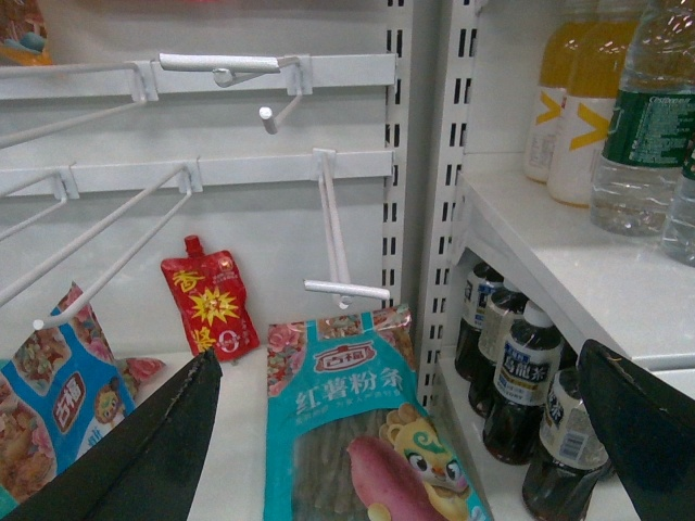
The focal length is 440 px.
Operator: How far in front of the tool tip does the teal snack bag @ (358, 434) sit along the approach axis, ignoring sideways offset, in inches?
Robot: 8.6
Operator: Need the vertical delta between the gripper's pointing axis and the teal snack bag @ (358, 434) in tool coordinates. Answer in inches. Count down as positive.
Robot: 11.5
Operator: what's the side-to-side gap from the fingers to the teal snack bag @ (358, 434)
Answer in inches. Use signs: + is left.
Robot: 0.3
